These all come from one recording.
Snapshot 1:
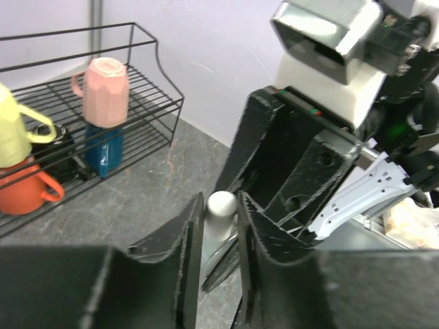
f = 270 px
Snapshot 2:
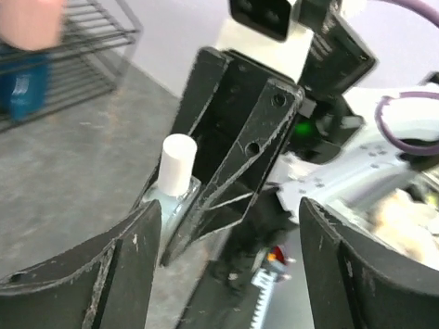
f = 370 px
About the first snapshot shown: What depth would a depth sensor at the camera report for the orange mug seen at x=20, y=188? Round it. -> 45 centimeters.
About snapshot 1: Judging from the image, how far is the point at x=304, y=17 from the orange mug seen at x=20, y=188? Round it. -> 51 centimeters.
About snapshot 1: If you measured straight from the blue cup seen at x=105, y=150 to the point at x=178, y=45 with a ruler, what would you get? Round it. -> 38 centimeters.
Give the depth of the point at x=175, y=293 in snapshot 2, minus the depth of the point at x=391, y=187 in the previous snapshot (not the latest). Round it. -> 12 centimeters.
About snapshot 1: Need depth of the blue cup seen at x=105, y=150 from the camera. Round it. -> 55 centimeters.
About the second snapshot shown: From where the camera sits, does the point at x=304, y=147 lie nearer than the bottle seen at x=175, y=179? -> No.
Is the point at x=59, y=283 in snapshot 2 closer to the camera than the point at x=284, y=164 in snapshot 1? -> Yes.
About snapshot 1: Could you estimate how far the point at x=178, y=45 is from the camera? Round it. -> 75 centimeters.
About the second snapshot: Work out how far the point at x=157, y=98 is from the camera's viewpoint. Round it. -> 82 centimeters.
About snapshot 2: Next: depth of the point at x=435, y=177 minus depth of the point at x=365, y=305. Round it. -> 119 centimeters.
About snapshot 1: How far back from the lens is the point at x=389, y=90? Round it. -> 19 centimeters.
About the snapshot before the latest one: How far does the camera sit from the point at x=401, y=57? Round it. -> 11 centimeters.
